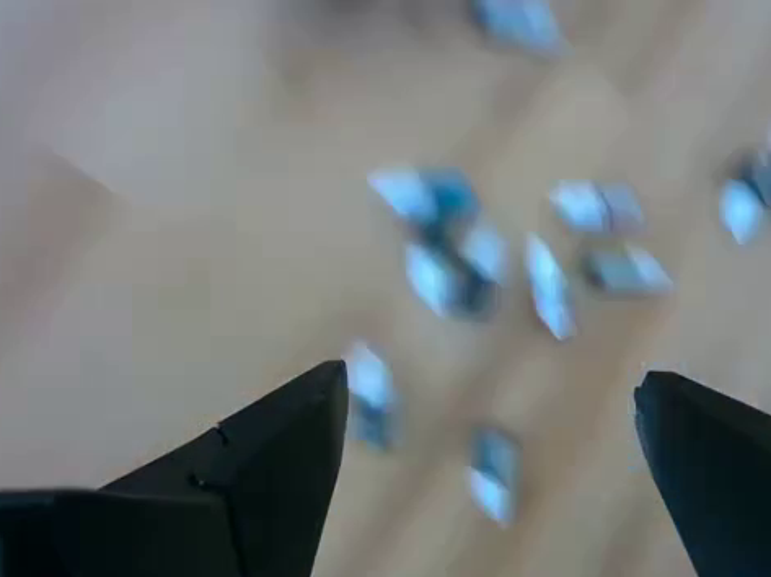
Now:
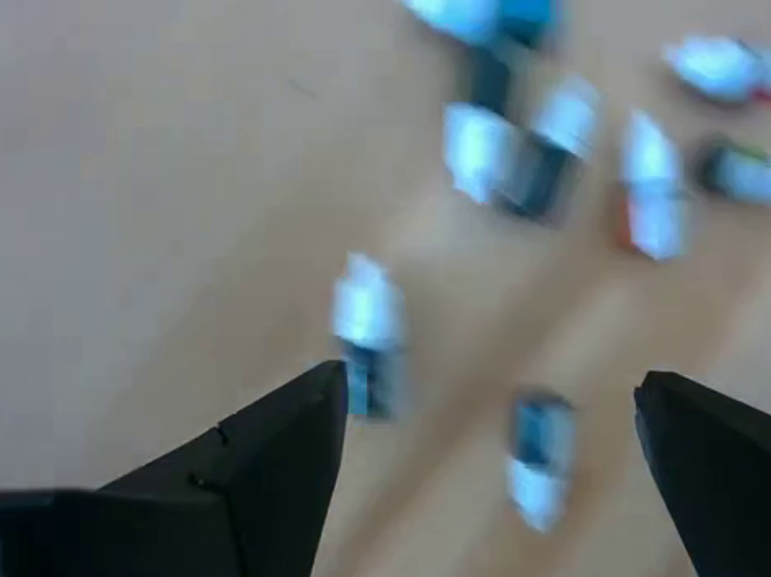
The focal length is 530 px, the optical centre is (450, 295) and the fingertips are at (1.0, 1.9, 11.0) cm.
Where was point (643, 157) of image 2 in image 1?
[540, 267]
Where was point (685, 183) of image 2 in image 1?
[573, 283]
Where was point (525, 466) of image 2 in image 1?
[482, 481]
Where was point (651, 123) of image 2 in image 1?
[542, 244]
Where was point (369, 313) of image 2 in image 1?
[369, 381]
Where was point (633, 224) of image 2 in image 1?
[541, 314]
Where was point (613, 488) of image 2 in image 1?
[554, 497]
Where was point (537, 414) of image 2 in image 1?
[486, 444]
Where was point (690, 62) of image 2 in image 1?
[559, 205]
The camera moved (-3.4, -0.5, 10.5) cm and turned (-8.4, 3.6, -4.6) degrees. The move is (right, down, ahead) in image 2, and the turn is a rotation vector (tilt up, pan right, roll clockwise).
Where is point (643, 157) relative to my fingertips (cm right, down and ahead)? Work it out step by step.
Match in image 1: (540, 267)
Lens distortion: small
Corrected for the turn = (540, 267) rotated by (8.4, -3.6, 4.6) degrees = (512, 195)
Shift in x = 512 - 643 = -131 px
Pixels from centre = 512 - 450 = 62 px
Depth = (focal length * move right - pixels from centre * move ahead) / shift = (530 * (-3.4) - 62 * 10.5) / (-131) = (-1802 - 651) / (-131) = -2453 / (-131) = 18.7 cm
Right of the camera = (x - centre x) * depth / focal length = (643 - 450) * 18.7 / 530 = 6.8 cm
Down from the camera = (y - centre y) * depth / focal length = (157 - 295) * 18.7 / 530 = -4.9 cm
Offset = (right, down, depth) - fingertips = (6.8, -4.9, 18.7) - (1.0, 1.9, 11.0) = (5.8, -6.8, 7.7) cm
If I closed now, would that point be between the fingertips? no
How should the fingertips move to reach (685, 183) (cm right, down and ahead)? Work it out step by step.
Match in image 1: (573, 283)
Lens distortion: small
Corrected for the turn = (573, 283) rotated by (8.4, -3.6, 4.6) degrees = (543, 214)
Shift in x = 543 - 685 = -142 px
Pixels from centre = 543 - 450 = 93 px
Depth = (focal length * move right - pixels from centre * move ahead) / shift = (530 * (-3.4) - 93 * 10.5) / (-142) = (-1802 - 976.5) / (-142) = -2778.5 / (-142) = 19.6 cm
Right of the camera = (x - centre x) * depth / focal length = (685 - 450) * 19.6 / 530 = 8.7 cm
Down from the camera = (y - centre y) * depth / focal length = (183 - 295) * 19.6 / 530 = -4.1 cm
Offset = (right, down, depth) - fingertips = (8.7, -4.1, 19.6) - (1.0, 1.9, 11.0) = (7.7, -6.0, 8.6) cm
If I closed now, would that point be between the fingertips? no
